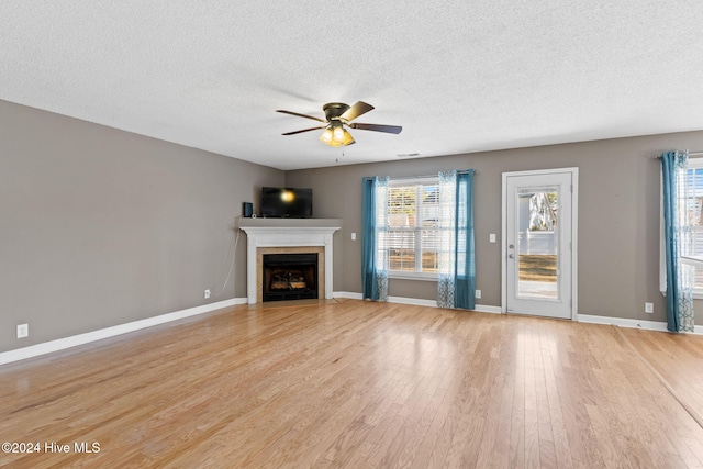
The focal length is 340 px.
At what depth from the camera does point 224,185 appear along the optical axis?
5.58 metres

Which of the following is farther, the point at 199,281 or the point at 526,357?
the point at 199,281

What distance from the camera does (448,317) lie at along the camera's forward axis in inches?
193

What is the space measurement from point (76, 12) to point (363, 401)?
120 inches

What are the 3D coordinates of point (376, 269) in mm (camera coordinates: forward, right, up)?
(6016, 442, -629)

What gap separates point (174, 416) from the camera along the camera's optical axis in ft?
7.52

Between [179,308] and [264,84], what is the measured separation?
356 cm

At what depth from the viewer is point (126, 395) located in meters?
2.58

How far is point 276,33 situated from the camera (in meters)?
2.11

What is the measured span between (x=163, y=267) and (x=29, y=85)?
2489 mm

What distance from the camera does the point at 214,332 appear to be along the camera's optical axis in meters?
4.19

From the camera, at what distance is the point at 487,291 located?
5.24 m

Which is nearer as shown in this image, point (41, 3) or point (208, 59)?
point (41, 3)

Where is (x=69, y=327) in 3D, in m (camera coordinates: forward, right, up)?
(3.66, -3.07, -1.02)

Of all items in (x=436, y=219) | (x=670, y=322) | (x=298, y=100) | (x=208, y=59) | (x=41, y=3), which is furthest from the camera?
(x=436, y=219)

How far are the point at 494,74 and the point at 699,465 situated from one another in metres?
2.75

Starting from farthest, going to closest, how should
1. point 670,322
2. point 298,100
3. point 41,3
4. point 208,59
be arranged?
1. point 670,322
2. point 298,100
3. point 208,59
4. point 41,3

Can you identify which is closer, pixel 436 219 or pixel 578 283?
pixel 578 283

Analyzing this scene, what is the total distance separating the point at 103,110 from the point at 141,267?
6.37ft

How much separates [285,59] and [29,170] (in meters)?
2.94

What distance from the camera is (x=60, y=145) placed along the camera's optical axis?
11.8ft

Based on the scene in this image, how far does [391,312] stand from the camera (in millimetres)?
5230

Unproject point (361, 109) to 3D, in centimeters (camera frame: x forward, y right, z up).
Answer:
(290, 9, 108)
